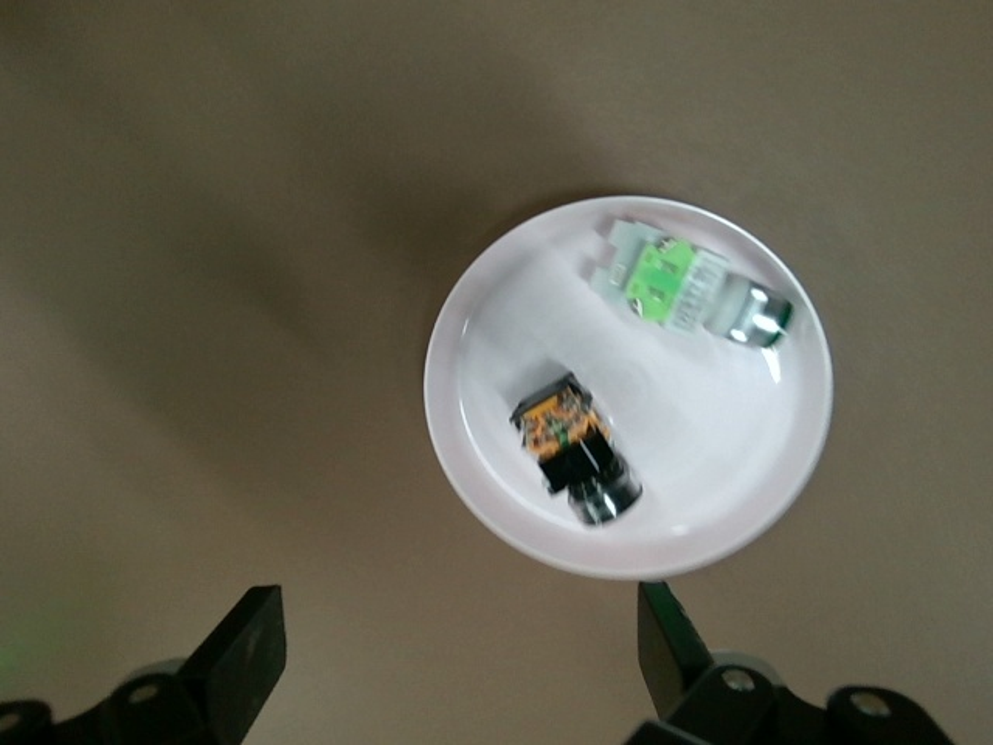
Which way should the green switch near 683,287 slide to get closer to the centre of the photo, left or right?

Left

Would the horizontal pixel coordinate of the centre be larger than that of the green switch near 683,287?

No

